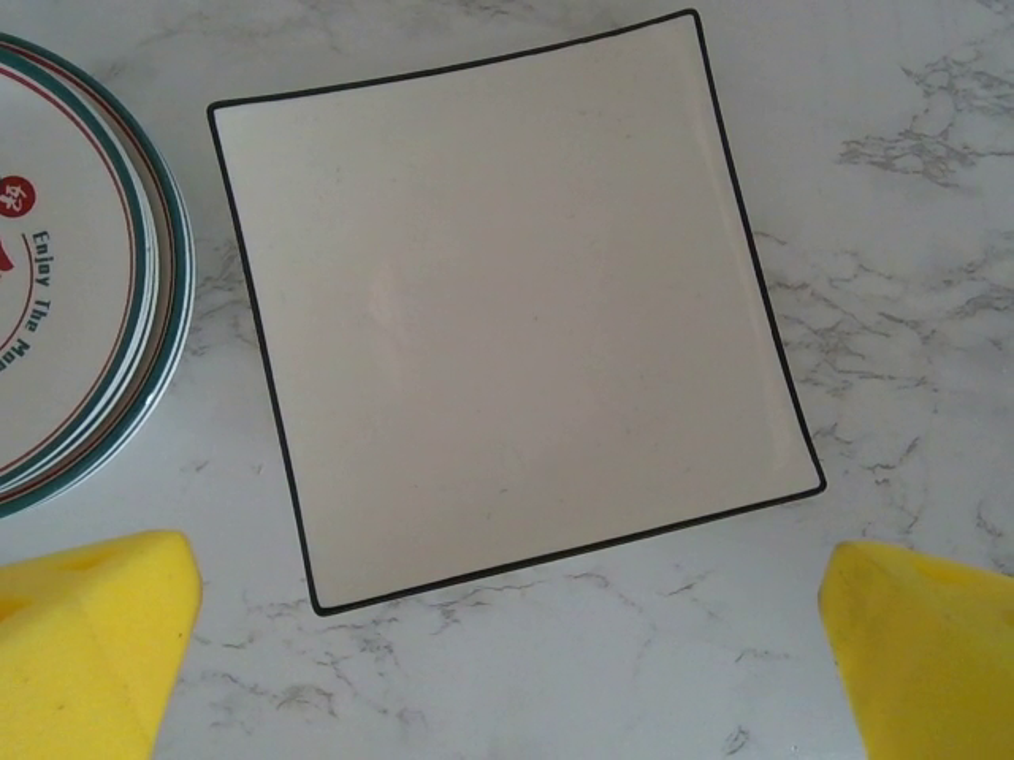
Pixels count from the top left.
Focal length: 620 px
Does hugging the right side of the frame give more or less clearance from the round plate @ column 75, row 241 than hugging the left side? More
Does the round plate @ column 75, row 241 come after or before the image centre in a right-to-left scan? After
